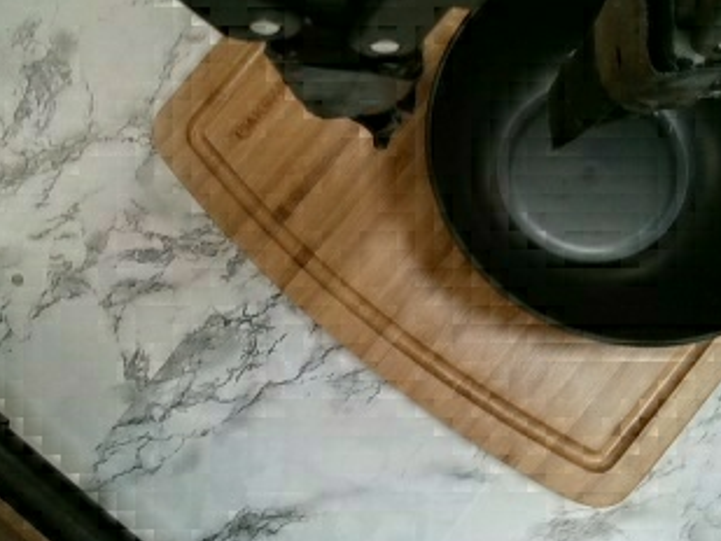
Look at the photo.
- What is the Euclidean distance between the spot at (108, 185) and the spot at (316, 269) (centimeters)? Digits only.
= 12.3
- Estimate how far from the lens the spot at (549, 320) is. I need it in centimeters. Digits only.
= 28.3
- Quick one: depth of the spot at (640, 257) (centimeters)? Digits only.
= 34.4
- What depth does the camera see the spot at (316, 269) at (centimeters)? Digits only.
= 35.4
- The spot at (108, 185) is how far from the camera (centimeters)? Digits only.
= 37.8
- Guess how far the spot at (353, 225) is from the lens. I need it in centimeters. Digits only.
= 35.4
